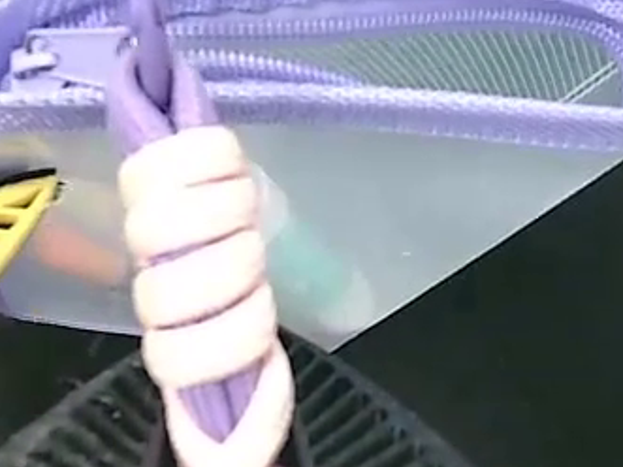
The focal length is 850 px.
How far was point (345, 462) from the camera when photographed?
0.098 metres

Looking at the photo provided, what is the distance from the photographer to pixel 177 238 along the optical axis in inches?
4.05

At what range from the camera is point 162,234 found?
4.05 inches

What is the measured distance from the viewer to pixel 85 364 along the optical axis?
0.315 m

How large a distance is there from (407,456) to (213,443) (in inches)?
0.91

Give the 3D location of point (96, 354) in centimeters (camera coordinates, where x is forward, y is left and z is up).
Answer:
(31.6, 7.9, -4.5)

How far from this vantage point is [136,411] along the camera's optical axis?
10.6cm

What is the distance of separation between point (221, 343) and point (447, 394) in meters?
0.247

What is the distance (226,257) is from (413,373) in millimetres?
242

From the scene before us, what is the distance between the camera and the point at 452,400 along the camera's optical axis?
336 mm

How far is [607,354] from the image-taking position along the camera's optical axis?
1.142 ft

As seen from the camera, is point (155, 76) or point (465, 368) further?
point (465, 368)

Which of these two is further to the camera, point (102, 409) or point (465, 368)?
point (465, 368)

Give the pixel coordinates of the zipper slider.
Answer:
[81, 59]

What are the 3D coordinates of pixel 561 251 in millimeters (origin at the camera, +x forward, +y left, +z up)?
(351, -102, -7)

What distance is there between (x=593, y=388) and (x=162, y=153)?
28.3 cm

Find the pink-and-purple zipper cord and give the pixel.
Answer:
(194,247)

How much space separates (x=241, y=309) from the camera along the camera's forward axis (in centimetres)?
10.6

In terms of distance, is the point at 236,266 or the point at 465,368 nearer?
the point at 236,266
